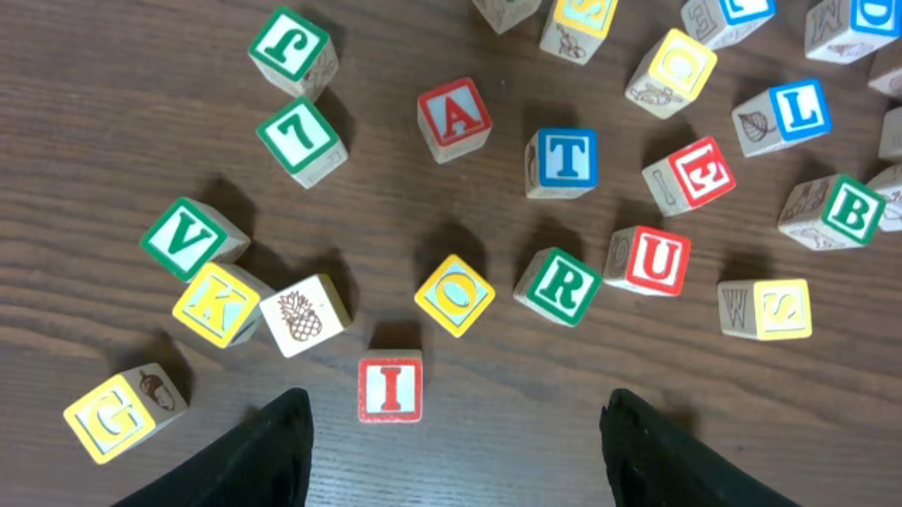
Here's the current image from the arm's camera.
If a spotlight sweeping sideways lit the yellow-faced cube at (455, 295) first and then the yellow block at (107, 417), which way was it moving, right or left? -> left
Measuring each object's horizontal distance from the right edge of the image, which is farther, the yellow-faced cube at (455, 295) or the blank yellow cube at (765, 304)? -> the yellow-faced cube
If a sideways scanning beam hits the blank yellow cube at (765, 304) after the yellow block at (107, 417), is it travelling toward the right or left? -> right
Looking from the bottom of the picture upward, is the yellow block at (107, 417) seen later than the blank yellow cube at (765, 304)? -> no
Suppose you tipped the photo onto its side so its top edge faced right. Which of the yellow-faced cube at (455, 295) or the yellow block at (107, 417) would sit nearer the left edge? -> the yellow block
